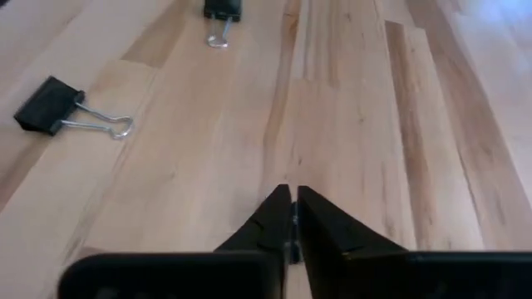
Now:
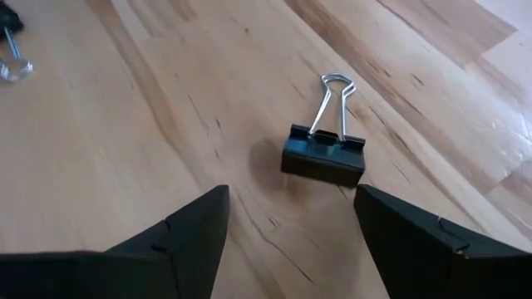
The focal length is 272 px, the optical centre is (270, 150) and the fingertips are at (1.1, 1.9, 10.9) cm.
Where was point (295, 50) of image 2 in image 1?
[382, 158]
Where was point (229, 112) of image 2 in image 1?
[311, 160]
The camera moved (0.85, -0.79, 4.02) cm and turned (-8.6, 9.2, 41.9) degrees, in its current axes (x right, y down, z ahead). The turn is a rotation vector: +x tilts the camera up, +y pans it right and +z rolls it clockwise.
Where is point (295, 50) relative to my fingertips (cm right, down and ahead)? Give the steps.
Same point in image 1: (382, 158)
Lens distortion: small
With the camera's turn undone = (382, 158) rotated by (8.6, -9.2, -41.9) degrees = (303, 61)
Parallax in y = 61 - 50 = 11 px
Pixels from centre = 61 - 150 = -89 px
Depth = (focal length * move down - pixels from centre * move ahead) / parallax = (272 * (-0.79) - (-89) * 4.02) / 11 = (-214.88 - (-357.78)) / 11 = 142.9 / 11 = 13.0 cm
Right of the camera = (x - centre x) * depth / focal length = (295 - 270) * 13.0 / 272 = 1.2 cm
Down from the camera = (y - centre y) * depth / focal length = (50 - 150) * 13.0 / 272 = -4.8 cm
From the fingertips = (right, down, depth) - fingertips = (1.2, -4.8, 13.0) - (1.1, 1.9, 10.9) = (0.1, -6.7, 2.1) cm
If I closed now, would that point be between the fingertips? no
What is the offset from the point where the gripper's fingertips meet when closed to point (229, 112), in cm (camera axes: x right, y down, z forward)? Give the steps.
Same point in image 1: (311, 160)
Lens distortion: small
With the camera's turn undone = (311, 160) rotated by (8.6, -9.2, -41.9) degrees = (253, 108)
Parallax in x = 253 - 229 = 24 px
Pixels from centre = 253 - 270 = -17 px
Depth = (focal length * move right - pixels from centre * move ahead) / parallax = (272 * 0.85 - (-17) * 4.02) / 24 = (231.2 - (-68.34)) / 24 = 299.54 / 24 = 12.5 cm
Right of the camera = (x - centre x) * depth / focal length = (229 - 270) * 12.5 / 272 = -1.9 cm
Down from the camera = (y - centre y) * depth / focal length = (112 - 150) * 12.5 / 272 = -1.7 cm
From the fingertips = (right, down, depth) - fingertips = (-1.9, -1.7, 12.5) - (1.1, 1.9, 10.9) = (-3.0, -3.6, 1.6) cm
If I closed now, would that point be between the fingertips? no
